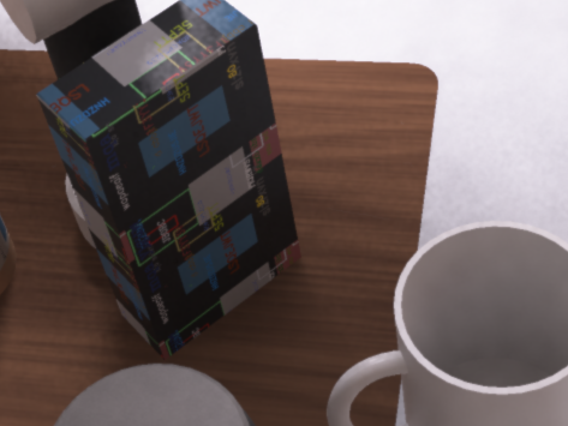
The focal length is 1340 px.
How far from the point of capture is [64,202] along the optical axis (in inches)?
30.49

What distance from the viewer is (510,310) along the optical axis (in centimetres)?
63.9

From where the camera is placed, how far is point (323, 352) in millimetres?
693

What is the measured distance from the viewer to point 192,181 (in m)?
0.625

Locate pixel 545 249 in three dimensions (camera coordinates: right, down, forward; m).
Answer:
(0.114, 0.016, 0.588)

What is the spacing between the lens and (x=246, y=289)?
2.338 feet

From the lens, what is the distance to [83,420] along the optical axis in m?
0.514

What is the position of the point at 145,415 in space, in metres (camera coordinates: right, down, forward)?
(-0.053, 0.078, 0.512)

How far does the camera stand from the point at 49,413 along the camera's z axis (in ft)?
2.262

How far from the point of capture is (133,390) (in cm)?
52.0

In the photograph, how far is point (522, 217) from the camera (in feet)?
2.395
